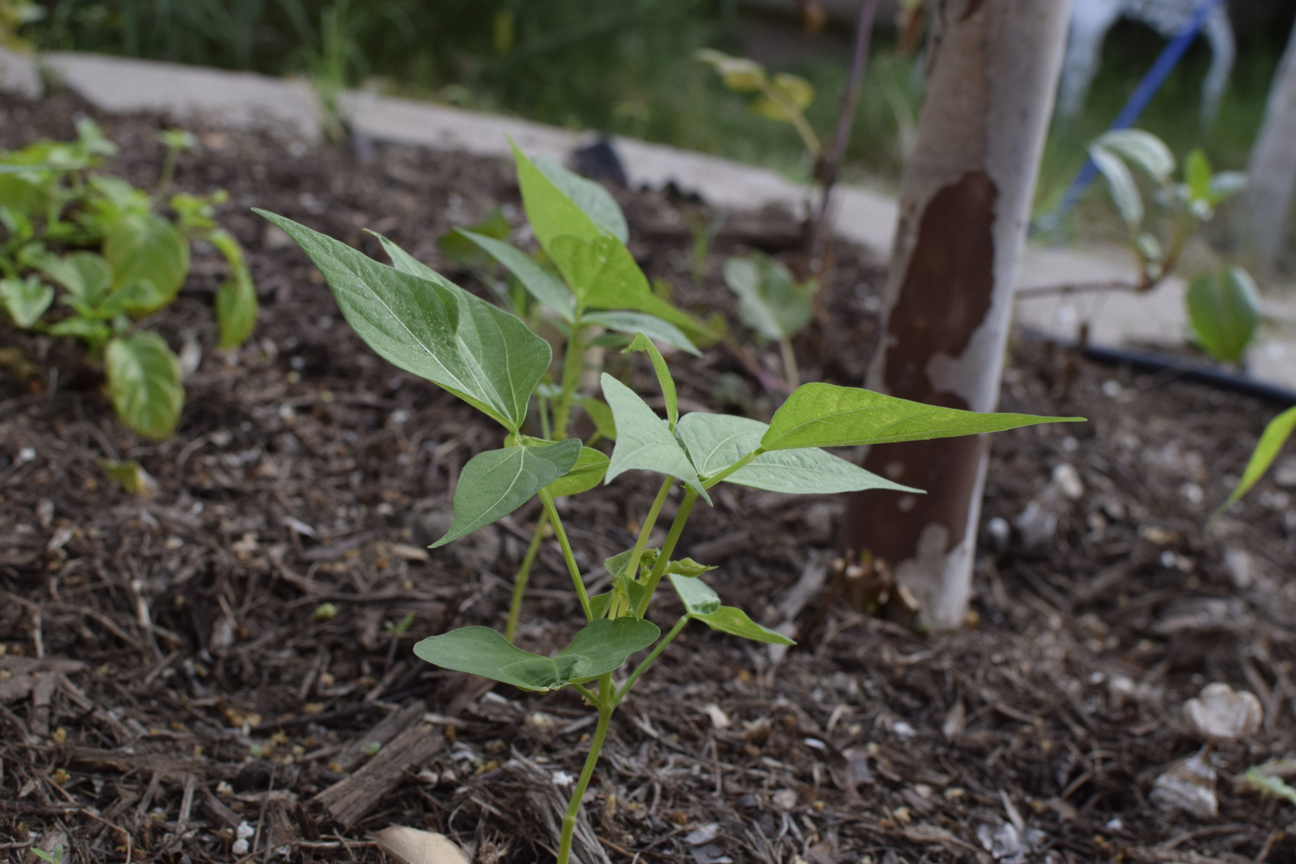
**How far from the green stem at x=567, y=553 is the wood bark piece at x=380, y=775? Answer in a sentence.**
Taking depth into account, the wood bark piece at x=380, y=775 and the green stem at x=567, y=553 are 4.8 inches apart.

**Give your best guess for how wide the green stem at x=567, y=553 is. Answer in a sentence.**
The real-world width of the green stem at x=567, y=553 is close to 0.1 inches.

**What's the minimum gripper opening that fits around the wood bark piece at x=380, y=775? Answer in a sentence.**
From the image, the width of the wood bark piece at x=380, y=775 is estimated at 0.5 inches.

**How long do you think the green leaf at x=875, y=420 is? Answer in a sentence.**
The estimate for the length of the green leaf at x=875, y=420 is 2.9 inches.

